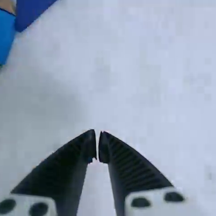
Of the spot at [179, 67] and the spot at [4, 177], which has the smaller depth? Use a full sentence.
Of the spot at [179, 67] and the spot at [4, 177], the camera is closer to the spot at [179, 67].
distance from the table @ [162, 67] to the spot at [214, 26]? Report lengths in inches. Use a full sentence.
A string stretched from the table @ [162, 67] to the spot at [214, 26] would measure 1.7 in.
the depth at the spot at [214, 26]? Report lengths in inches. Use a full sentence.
Looking through the camera, the spot at [214, 26] is about 5.6 in away.
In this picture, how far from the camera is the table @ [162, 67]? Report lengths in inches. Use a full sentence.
The distance from the camera to the table @ [162, 67] is 5.8 in.
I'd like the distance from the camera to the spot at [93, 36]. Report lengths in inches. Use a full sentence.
The distance between the lens and the spot at [93, 36] is 5.6 in.
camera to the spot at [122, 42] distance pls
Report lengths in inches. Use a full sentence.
The spot at [122, 42] sits 5.7 in from the camera.
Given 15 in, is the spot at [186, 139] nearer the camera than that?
yes
